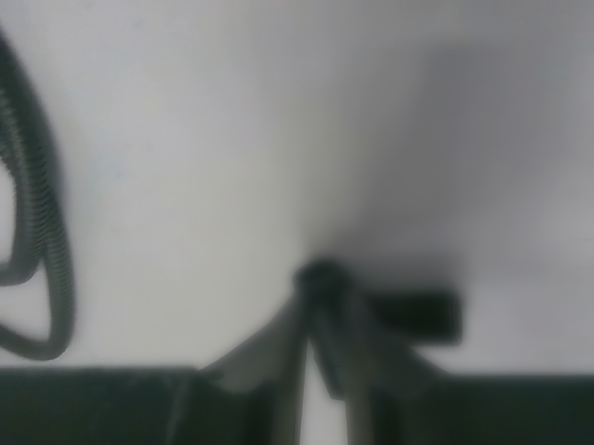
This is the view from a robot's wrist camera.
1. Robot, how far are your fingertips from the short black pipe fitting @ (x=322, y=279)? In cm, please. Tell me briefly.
About 1.3 cm from the short black pipe fitting @ (x=322, y=279).
